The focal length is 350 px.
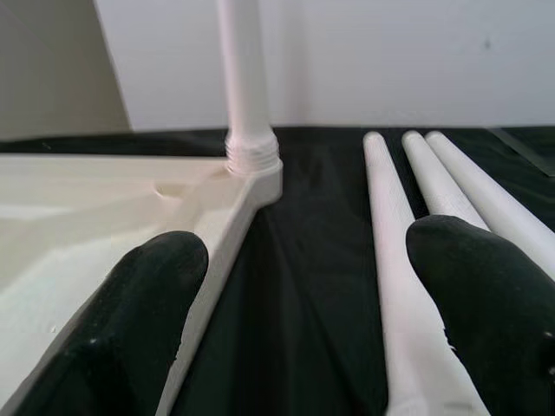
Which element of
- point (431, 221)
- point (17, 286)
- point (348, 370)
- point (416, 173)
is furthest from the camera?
point (416, 173)

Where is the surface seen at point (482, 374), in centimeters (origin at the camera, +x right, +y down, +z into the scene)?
(4.1, 3.4, 7.0)

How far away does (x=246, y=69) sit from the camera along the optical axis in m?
0.291

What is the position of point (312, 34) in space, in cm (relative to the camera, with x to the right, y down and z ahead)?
(4.3, -21.7, 44.3)

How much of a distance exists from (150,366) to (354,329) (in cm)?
18.0

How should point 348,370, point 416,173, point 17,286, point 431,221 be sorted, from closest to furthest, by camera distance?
point 431,221
point 348,370
point 17,286
point 416,173

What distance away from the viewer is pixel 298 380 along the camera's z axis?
191mm

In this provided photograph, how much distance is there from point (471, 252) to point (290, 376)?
15.0 cm

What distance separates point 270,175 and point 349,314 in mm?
162

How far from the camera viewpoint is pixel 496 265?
0.069 metres

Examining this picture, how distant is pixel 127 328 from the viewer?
0.199ft

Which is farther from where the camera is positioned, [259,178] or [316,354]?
[259,178]

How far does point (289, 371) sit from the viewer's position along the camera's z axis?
19.7cm

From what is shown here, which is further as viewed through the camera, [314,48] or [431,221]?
[314,48]

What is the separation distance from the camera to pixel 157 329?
0.070 m

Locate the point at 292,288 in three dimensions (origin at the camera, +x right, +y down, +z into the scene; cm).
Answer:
(1.0, 6.4, 26.4)

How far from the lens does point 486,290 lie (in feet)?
0.223

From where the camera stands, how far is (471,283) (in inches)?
2.82

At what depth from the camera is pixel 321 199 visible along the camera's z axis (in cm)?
40.1

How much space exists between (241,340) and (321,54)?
372 mm

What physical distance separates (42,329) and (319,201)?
10.89 inches

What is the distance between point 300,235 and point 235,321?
122 mm

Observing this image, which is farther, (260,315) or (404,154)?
(404,154)
